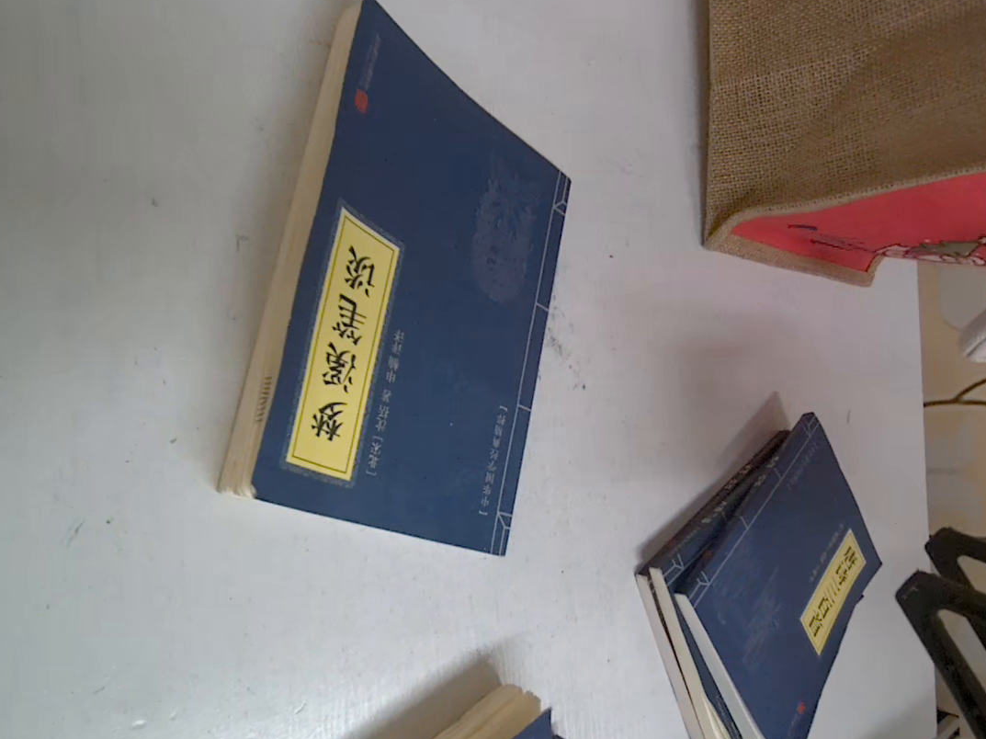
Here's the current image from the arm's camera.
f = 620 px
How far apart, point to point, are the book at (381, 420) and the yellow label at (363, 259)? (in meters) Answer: 0.06
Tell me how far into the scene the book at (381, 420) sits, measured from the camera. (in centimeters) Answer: 25
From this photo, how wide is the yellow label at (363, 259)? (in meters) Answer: 0.03
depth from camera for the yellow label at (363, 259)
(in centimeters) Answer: 24
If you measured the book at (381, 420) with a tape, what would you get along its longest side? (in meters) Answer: 0.18
